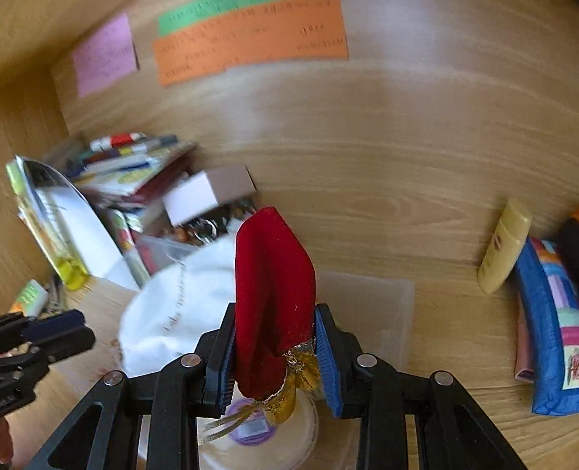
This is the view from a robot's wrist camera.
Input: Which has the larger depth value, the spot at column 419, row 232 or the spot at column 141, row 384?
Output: the spot at column 419, row 232
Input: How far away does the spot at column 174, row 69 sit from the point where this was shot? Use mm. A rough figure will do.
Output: 224 mm
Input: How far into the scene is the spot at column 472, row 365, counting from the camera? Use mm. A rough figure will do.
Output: 165 mm
